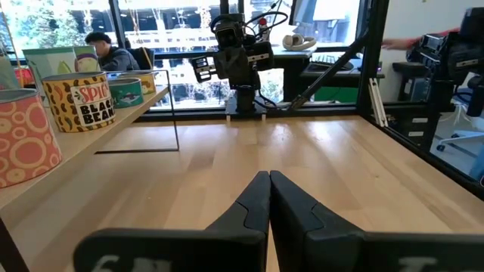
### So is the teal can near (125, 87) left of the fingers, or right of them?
left

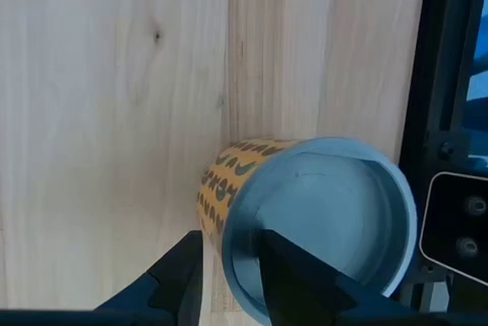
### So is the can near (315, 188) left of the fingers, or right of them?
right

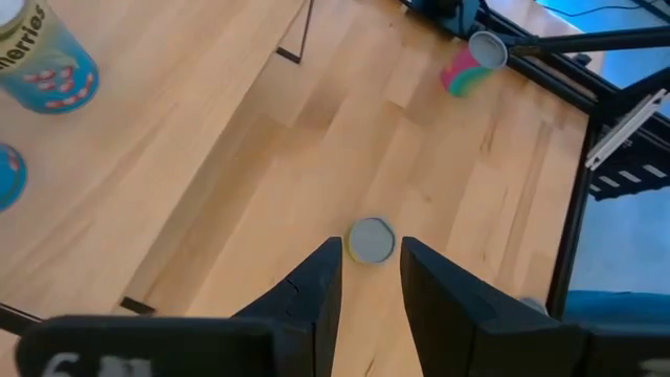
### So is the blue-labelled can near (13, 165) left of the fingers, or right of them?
left

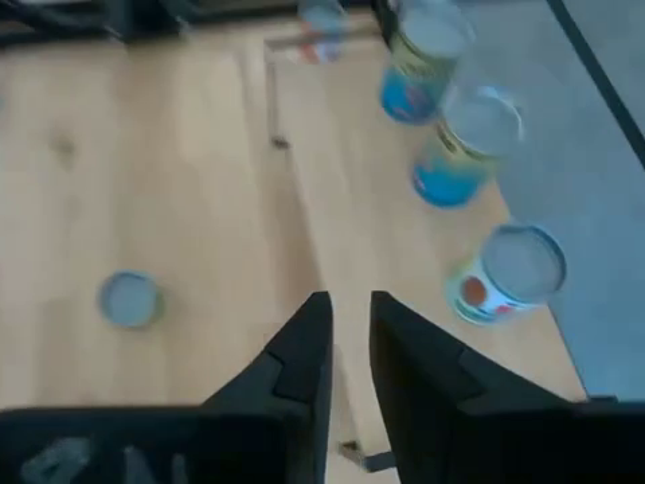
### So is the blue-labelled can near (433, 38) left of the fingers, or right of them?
right

